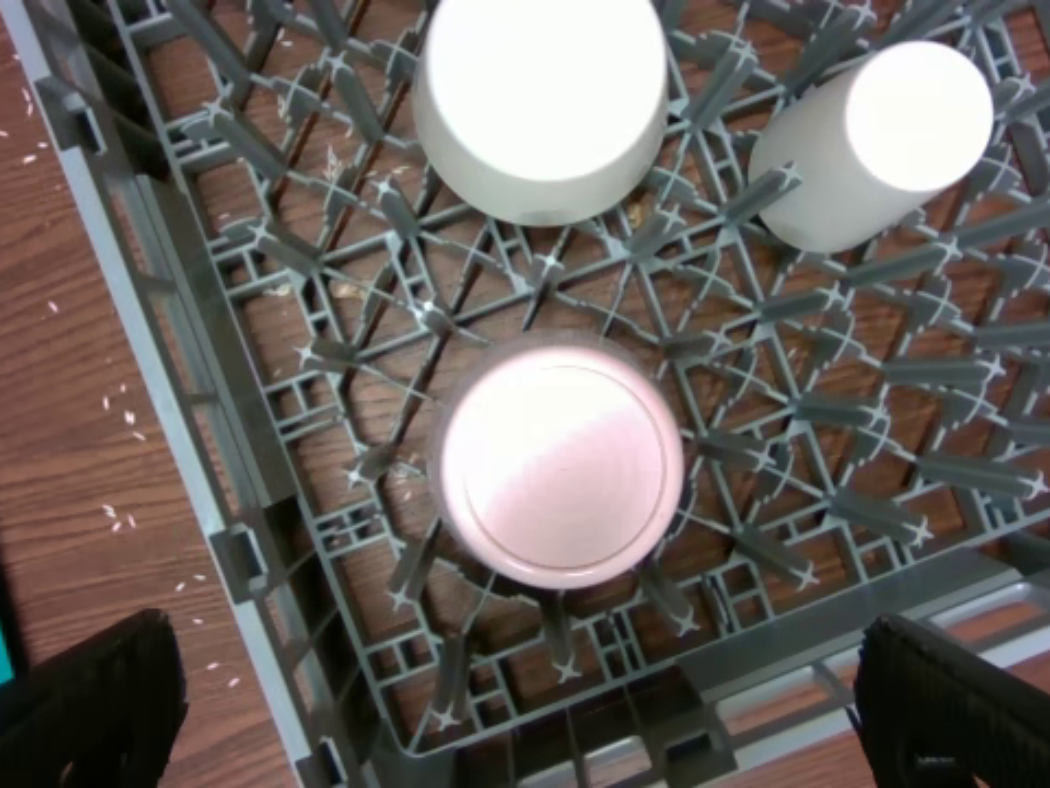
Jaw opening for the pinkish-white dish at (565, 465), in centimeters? Approximately 10.3 cm.
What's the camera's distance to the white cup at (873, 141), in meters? Approximately 0.261 m.
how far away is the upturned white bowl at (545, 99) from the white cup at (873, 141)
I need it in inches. Approximately 4.9 in.
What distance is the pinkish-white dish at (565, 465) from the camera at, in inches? Approximately 11.1 in.
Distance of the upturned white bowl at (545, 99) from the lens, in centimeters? Approximately 28.1 cm.
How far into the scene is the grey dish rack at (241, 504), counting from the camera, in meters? Approximately 0.299 m.
